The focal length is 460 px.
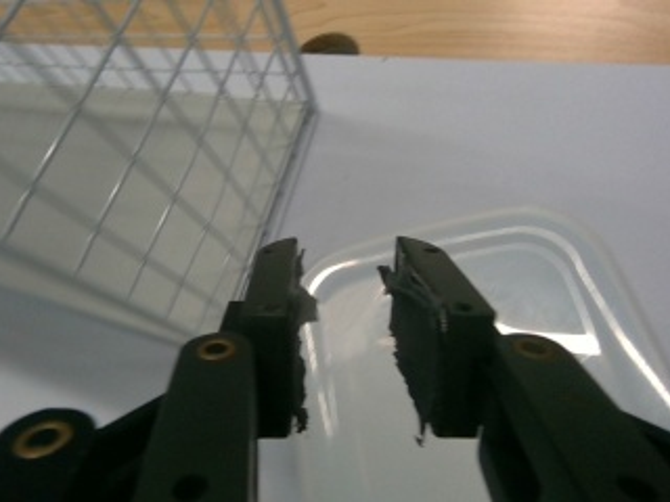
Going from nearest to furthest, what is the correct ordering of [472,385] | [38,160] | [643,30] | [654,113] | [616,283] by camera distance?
[472,385]
[616,283]
[654,113]
[643,30]
[38,160]

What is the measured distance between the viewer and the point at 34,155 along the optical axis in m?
0.304

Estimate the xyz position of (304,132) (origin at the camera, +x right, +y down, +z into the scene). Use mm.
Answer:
(-19, -71, 272)

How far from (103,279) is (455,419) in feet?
0.756

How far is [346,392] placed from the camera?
21.4 centimetres

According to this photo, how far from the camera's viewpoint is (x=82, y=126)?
0.304 meters

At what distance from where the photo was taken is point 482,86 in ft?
0.859

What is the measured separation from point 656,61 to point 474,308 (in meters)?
0.262

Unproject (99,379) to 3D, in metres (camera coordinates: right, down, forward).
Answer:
(-0.131, 0.072, 0.244)

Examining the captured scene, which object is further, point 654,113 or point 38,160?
point 38,160

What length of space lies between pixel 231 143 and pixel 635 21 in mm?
243

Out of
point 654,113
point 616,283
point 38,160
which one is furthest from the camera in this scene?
point 38,160

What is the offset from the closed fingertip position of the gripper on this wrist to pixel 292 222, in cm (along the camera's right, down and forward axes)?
(-2.7, -2.2, 14.2)

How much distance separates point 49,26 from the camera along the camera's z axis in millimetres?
382

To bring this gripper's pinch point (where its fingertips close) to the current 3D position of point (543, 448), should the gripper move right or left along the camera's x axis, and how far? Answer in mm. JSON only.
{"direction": "right", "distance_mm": 23}

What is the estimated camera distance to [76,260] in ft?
0.857

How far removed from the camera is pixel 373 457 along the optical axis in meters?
0.202

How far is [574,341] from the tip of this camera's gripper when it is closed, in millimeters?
140

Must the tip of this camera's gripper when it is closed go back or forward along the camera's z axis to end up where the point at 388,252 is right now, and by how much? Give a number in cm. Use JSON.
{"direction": "forward", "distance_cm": 12.4}

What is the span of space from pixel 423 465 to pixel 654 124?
0.656 feet

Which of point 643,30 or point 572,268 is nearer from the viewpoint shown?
point 572,268

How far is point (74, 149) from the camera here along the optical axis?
0.297m

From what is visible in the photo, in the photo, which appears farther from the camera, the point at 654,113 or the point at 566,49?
the point at 566,49

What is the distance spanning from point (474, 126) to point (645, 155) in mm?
82

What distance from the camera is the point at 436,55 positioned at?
11.51 inches

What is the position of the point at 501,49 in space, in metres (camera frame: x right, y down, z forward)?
(0.101, -0.123, 0.282)

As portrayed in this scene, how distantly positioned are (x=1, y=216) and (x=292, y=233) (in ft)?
0.665
